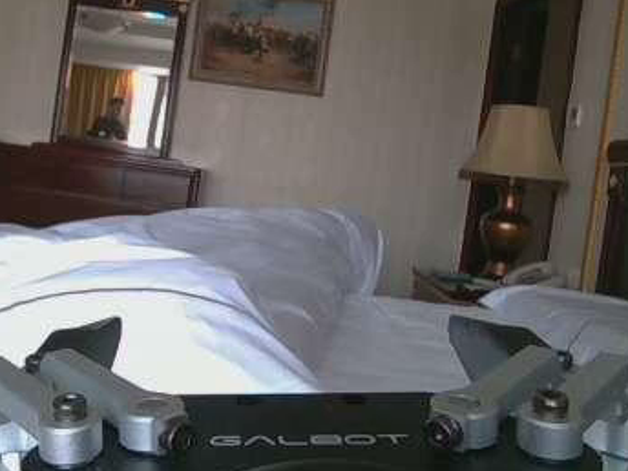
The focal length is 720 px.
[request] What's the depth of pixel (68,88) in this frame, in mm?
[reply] That's 3999 millimeters.
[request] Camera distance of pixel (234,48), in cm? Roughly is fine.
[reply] The depth is 409 centimeters.
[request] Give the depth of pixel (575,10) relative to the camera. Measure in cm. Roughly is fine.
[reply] Maybe 309 centimeters.
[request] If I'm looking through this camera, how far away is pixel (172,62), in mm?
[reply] It's about 4039 millimeters away.
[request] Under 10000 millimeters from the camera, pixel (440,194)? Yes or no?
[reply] yes
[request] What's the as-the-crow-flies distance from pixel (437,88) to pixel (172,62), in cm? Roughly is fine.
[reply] Around 155 centimeters, point to point.
